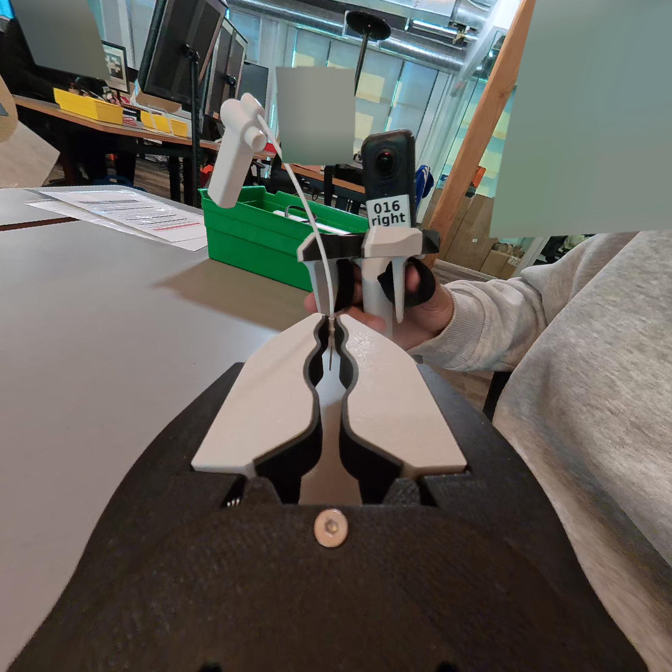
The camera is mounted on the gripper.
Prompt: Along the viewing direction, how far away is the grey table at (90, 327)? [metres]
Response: about 0.267 metres

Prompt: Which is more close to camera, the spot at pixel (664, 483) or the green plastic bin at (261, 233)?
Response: the spot at pixel (664, 483)

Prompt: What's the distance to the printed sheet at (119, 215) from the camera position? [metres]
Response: about 0.522 metres

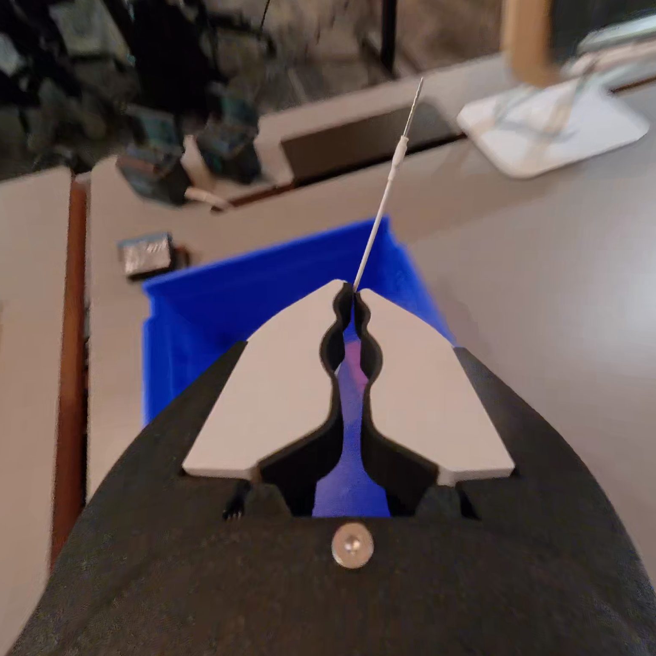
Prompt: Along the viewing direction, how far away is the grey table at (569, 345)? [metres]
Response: about 0.323 metres

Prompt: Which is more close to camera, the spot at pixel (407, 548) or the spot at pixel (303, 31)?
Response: the spot at pixel (407, 548)

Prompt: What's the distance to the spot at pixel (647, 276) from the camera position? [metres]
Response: about 0.343 metres

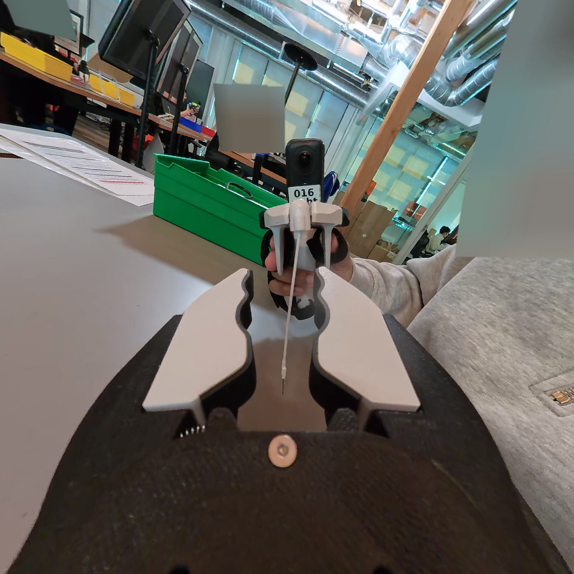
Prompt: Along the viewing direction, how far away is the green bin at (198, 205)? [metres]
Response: about 0.416 metres

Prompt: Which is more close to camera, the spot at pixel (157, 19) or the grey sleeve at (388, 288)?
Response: the grey sleeve at (388, 288)

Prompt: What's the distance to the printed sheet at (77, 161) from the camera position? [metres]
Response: about 0.502 metres

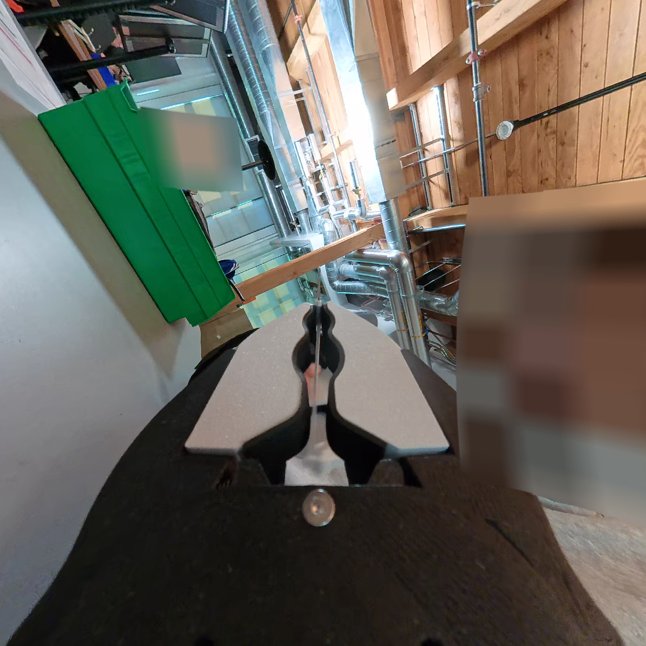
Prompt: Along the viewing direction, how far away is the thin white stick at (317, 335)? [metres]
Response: about 0.128 metres

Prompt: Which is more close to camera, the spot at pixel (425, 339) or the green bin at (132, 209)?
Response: the green bin at (132, 209)

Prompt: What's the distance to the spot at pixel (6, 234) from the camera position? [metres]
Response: about 0.154 metres

